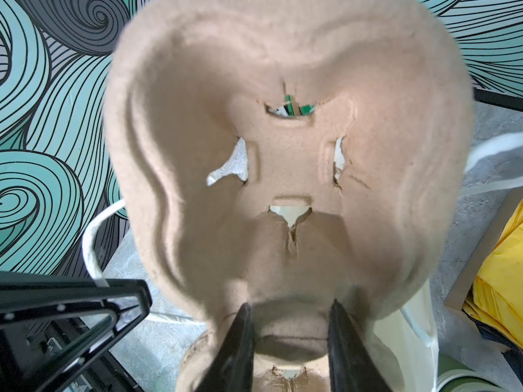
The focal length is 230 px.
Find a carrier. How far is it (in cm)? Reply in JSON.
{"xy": [288, 142], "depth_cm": 10.2}
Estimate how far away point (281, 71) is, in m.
0.066
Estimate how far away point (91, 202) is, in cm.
48.6
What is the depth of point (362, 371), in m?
0.061
